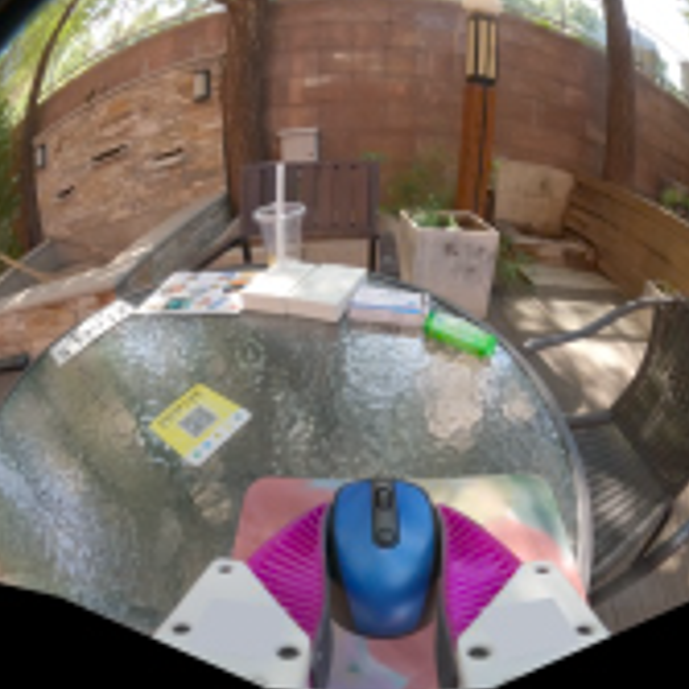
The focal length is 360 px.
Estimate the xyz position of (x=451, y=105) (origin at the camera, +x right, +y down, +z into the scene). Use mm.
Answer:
(903, -2224, 2655)

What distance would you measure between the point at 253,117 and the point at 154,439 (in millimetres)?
3149

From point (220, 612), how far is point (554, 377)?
1715mm

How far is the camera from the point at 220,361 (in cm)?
42.2

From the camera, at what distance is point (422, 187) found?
3.018 meters

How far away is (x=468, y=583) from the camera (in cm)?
8.0

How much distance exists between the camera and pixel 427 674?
0.147m

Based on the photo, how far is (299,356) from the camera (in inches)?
16.67

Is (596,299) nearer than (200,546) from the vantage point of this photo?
No

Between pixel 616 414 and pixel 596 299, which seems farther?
pixel 596 299

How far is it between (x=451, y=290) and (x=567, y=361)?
694 millimetres

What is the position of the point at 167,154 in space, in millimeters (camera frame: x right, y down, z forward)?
(-1682, -1782, 2693)

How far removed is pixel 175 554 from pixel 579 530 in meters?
0.327

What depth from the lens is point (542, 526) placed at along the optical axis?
9.02 inches

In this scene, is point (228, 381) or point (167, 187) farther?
point (167, 187)

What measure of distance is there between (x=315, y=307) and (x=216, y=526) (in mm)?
313

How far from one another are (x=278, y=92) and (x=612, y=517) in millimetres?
3580

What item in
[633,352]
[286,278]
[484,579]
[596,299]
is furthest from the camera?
[596,299]

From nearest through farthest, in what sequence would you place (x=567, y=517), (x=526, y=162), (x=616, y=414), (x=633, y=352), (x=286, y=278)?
(x=567, y=517) < (x=286, y=278) < (x=616, y=414) < (x=633, y=352) < (x=526, y=162)

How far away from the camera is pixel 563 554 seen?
20.4 centimetres

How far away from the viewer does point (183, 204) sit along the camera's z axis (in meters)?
2.975

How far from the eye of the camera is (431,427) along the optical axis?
12.92 inches

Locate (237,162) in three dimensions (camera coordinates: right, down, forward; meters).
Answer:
(-0.946, -1.563, 2.720)
